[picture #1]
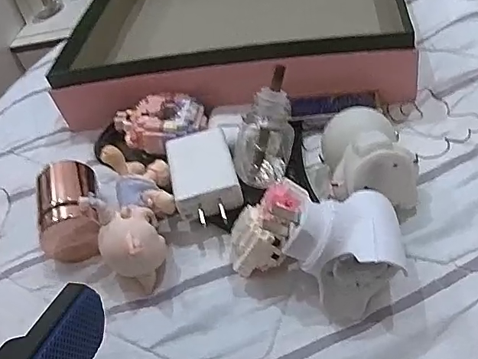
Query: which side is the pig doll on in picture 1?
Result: Left
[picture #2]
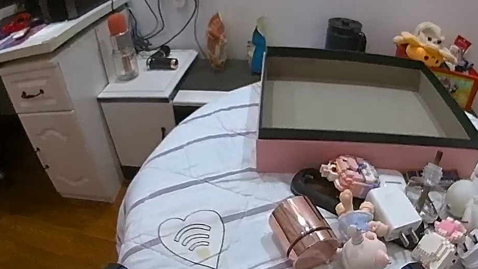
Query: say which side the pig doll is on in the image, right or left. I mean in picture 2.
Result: Right
